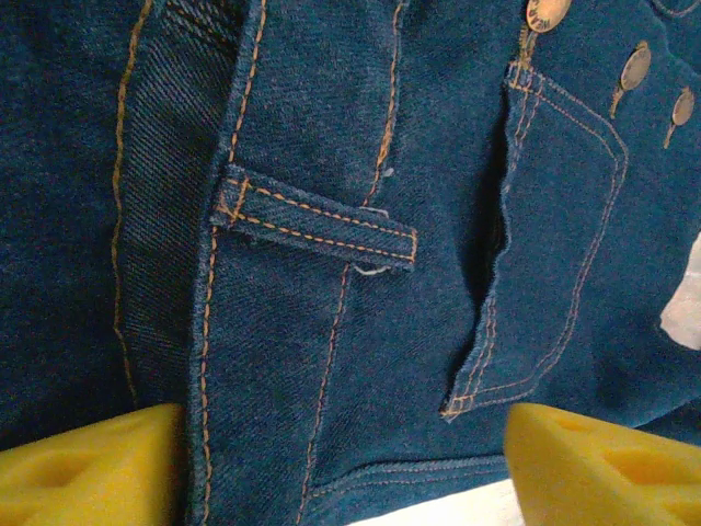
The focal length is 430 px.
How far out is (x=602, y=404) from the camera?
25.9cm

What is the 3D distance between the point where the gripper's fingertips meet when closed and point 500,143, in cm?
9.7

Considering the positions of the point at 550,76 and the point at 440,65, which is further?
the point at 550,76

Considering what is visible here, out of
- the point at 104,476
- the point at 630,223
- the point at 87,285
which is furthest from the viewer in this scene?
the point at 630,223

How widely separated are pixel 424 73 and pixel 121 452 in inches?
3.97

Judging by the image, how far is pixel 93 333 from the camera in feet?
0.281

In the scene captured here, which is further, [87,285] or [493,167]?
[493,167]

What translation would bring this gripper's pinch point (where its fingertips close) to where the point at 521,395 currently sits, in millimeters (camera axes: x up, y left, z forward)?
(-24, -80, 101)

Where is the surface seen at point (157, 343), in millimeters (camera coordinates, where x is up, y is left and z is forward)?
(-17, 39, 90)

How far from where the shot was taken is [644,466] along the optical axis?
0.071 m

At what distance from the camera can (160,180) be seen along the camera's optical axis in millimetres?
81

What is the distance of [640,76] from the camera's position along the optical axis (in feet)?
0.610

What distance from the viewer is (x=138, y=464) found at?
72mm

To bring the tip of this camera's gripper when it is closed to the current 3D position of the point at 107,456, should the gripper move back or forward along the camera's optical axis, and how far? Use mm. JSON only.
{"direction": "back", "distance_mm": 25}

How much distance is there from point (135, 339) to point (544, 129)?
0.141m

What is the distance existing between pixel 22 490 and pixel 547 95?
163 mm

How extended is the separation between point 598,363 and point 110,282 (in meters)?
0.282

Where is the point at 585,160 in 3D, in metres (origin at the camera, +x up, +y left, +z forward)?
(0.043, -0.100, 0.176)

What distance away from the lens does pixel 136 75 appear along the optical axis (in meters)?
0.075

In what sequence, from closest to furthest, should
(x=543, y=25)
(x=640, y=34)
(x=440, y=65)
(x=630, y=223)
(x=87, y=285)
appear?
(x=87, y=285)
(x=440, y=65)
(x=543, y=25)
(x=640, y=34)
(x=630, y=223)

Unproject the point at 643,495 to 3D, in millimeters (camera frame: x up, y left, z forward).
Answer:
(-31, -40, 57)

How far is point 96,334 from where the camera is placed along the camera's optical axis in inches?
3.39

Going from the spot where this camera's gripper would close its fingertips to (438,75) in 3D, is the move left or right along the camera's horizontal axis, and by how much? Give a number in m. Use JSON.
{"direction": "right", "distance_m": 0.023}

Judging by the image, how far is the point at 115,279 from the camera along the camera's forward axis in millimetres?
85

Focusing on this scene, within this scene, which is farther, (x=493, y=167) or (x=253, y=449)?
(x=493, y=167)

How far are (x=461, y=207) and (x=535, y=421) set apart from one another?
69 millimetres

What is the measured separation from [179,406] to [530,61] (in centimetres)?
13.8
